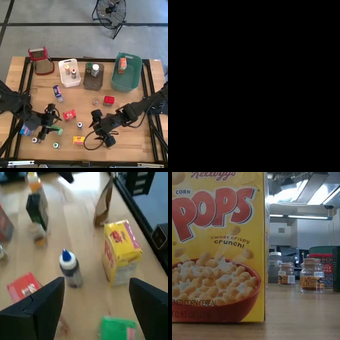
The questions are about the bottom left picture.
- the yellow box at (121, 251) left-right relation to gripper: right
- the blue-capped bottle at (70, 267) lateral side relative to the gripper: left
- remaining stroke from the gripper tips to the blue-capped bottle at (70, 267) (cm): 13.7
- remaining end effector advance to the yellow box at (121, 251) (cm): 11.4
